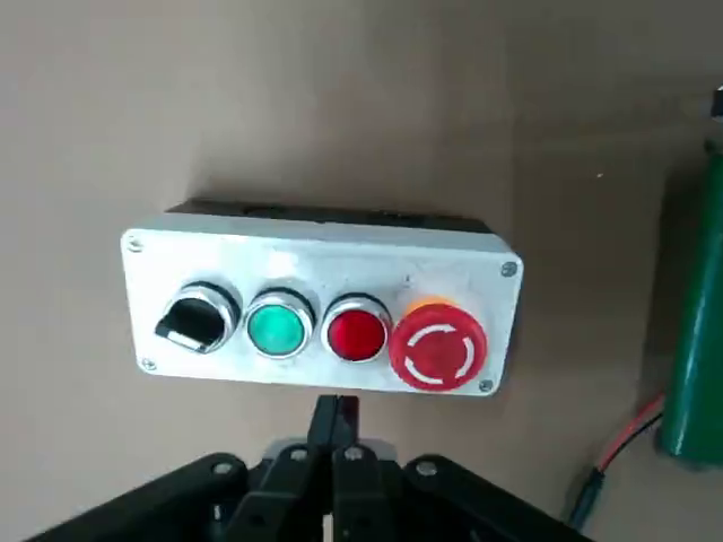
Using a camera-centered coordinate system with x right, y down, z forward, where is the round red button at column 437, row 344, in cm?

(2.9, 2.6, 17.1)

